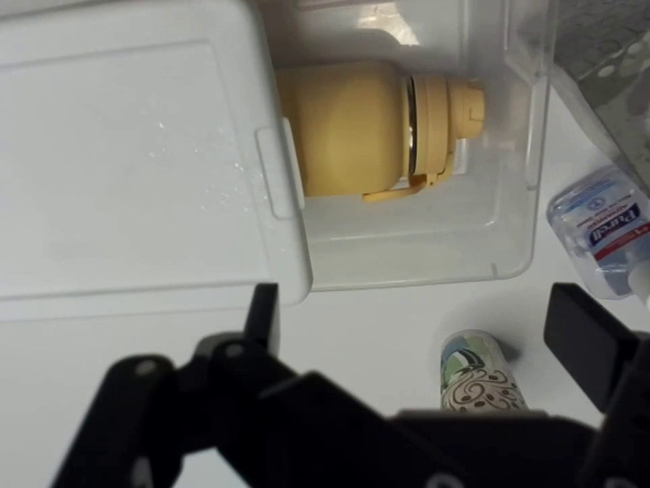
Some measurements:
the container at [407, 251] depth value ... 43 cm
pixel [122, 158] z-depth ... 30 cm
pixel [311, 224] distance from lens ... 43 cm
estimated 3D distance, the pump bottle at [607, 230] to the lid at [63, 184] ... 36 cm
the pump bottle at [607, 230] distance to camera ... 35 cm
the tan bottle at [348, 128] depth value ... 31 cm
